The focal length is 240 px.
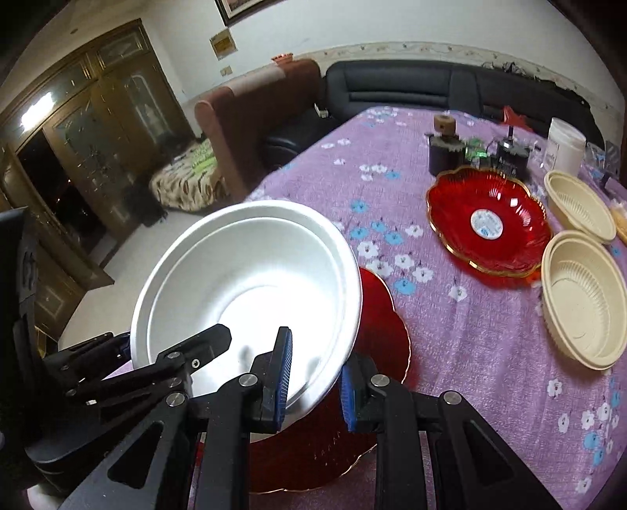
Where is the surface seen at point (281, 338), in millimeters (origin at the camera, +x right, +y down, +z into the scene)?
(-13, 31, 106)

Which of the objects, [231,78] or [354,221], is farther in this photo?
[231,78]

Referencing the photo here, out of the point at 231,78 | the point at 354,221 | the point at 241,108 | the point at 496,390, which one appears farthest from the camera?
the point at 231,78

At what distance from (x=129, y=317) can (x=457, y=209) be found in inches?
81.11

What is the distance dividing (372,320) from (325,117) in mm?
1511

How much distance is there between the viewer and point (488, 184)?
0.233 m

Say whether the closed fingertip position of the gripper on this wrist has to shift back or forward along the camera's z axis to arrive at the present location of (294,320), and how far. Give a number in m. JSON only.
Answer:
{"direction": "forward", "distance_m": 0.030}

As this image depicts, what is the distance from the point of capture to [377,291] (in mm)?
169

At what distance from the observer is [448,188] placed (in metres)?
0.251

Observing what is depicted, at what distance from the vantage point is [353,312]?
0.102 m

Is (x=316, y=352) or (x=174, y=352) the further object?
(x=316, y=352)

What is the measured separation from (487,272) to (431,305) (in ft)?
0.210

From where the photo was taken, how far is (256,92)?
1058 millimetres

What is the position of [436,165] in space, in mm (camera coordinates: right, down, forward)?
(186, -155, 295)

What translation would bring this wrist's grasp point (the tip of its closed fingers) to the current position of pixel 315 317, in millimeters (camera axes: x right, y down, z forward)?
(3, -7, 22)

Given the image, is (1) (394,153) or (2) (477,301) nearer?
(2) (477,301)

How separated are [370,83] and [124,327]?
2424 millimetres

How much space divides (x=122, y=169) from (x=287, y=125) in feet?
7.430

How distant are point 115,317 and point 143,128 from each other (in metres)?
2.227

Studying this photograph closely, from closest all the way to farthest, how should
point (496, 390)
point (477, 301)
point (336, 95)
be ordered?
point (496, 390) → point (477, 301) → point (336, 95)

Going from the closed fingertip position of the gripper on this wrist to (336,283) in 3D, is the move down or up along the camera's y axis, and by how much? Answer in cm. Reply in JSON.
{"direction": "up", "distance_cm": 3.0}

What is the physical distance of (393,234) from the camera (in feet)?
0.855

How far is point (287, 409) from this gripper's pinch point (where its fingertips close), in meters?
0.046

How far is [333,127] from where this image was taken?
130.0 centimetres

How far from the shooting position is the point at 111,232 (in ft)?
7.190

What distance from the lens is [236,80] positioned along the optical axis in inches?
39.00

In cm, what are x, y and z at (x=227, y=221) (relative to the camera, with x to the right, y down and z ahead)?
(-5.9, -3.5, 16.4)
